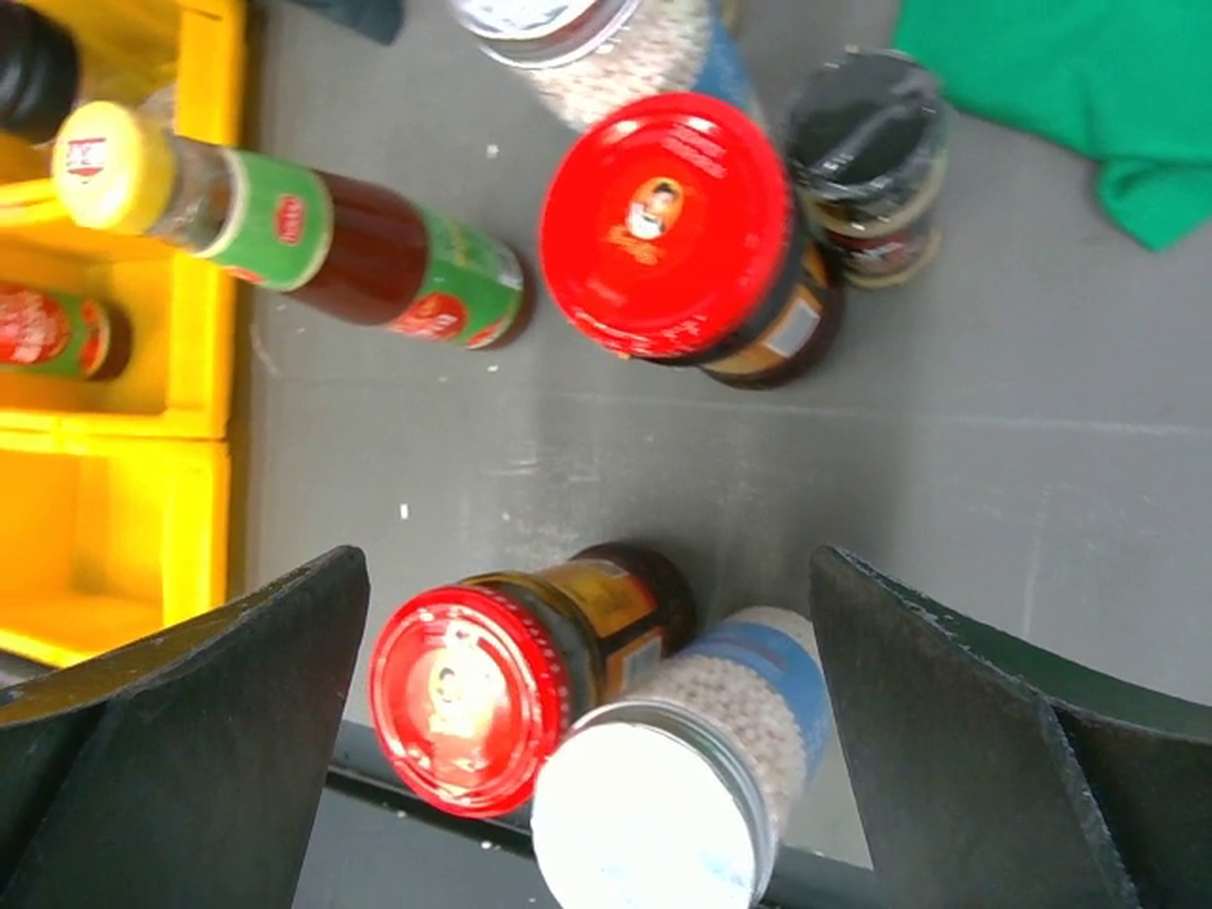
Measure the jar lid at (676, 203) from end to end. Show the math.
True size ≈ 6.5 cm
Endpoints: (602, 345), (728, 105)
Size in the image = √((728 − 602)² + (345 − 105)²) = 271 px
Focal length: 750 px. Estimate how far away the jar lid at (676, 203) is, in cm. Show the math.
Depth = focal length × true size ÷ size in the image = 750 × 6.5 ÷ 271 = 18.0 cm
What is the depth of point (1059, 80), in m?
0.25
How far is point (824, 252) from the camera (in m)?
0.25
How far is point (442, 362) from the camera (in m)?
0.38
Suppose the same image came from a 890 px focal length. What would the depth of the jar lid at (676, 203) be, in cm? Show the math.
Depth = focal length × true size ÷ size in the image = 890 × 6.5 ÷ 271 = 21.3 cm
